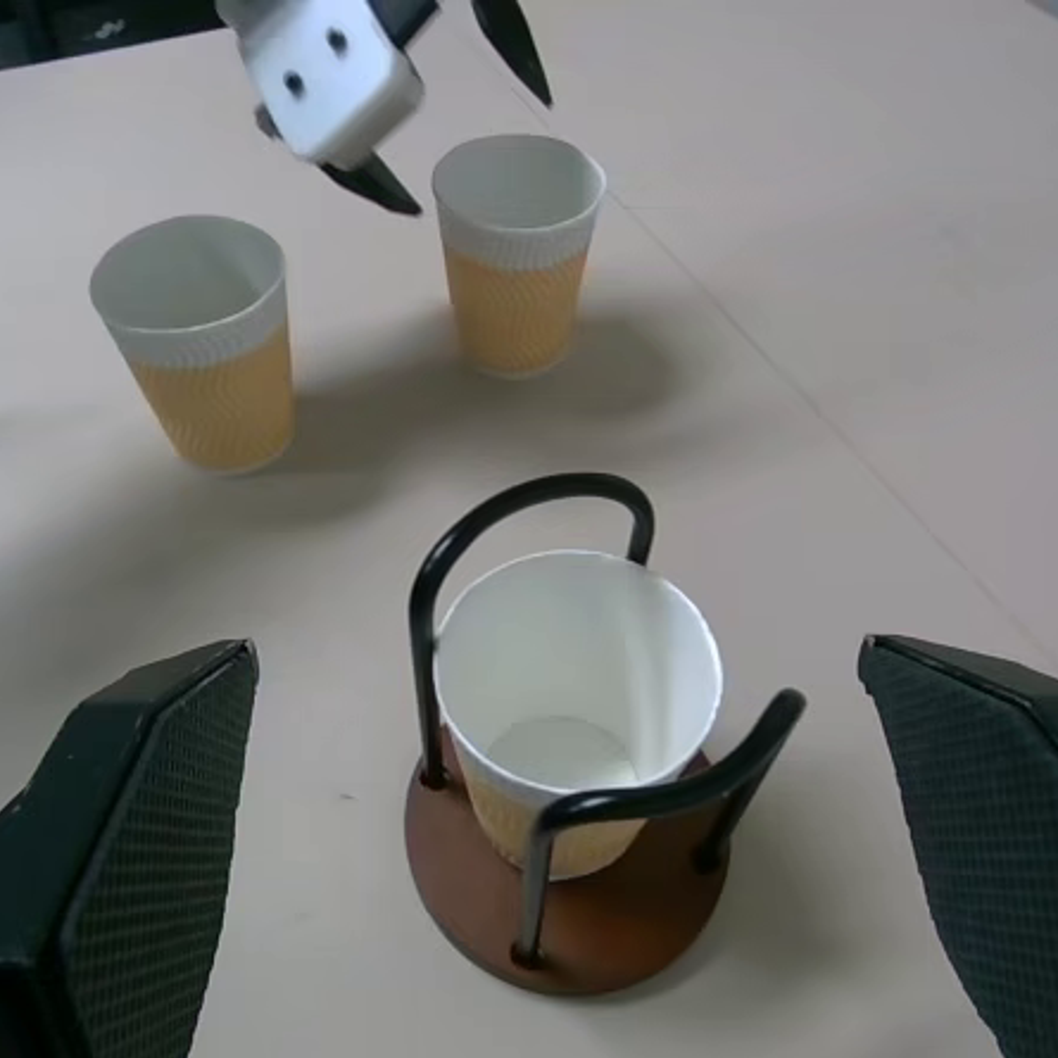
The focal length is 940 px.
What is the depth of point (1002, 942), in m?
0.08
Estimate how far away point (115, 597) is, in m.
0.37
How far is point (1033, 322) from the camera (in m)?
0.46
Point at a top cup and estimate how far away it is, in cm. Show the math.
Pixel: (517, 196)
Edges: (519, 136), (519, 376)
Size in pixels = 376 - 136 = 240 px
True size ≈ 10.2 cm
Depth = focal length * true size / size in pixels = 940 * 10.2 / 240 = 40.0 cm
